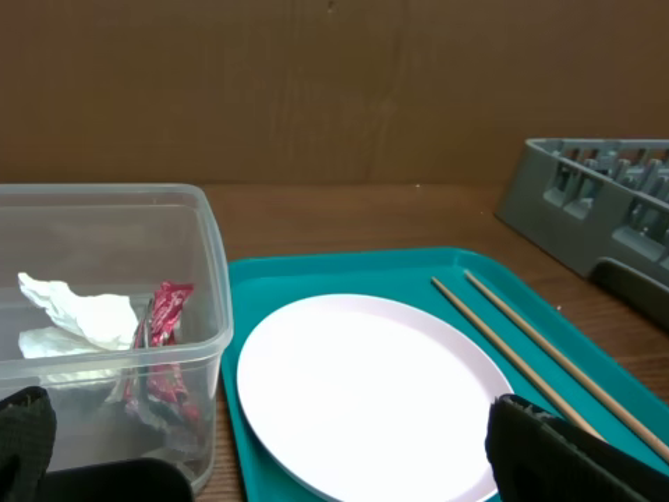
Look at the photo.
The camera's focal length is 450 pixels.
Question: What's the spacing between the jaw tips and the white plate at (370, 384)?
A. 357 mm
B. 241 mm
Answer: B

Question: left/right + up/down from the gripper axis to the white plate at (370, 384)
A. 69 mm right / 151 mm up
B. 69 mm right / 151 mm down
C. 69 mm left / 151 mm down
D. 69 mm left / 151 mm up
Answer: B

